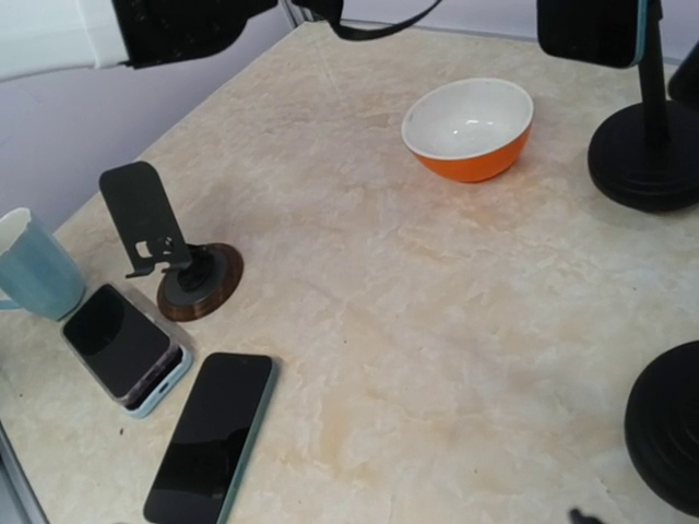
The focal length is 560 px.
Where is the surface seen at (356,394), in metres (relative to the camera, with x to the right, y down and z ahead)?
(0.009, 0.095, 0.395)

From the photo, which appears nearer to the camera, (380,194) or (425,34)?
(380,194)

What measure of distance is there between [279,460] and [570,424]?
0.20 meters

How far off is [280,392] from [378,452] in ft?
0.32

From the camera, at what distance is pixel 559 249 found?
415 mm

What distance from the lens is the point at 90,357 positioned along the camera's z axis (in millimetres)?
486

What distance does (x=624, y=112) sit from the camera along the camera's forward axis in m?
0.44

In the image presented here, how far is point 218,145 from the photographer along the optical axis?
70.3cm

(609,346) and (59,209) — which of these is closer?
(609,346)

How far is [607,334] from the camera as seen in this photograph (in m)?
0.35

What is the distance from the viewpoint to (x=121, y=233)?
0.48 meters

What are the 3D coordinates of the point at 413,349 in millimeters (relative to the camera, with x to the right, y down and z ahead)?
(51, 64, 403)

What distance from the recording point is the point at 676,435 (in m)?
0.28

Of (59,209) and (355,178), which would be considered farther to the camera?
(59,209)

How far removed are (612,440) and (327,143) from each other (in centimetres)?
43.3

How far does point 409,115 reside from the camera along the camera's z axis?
50.3 cm

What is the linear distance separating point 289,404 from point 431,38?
20.57 inches
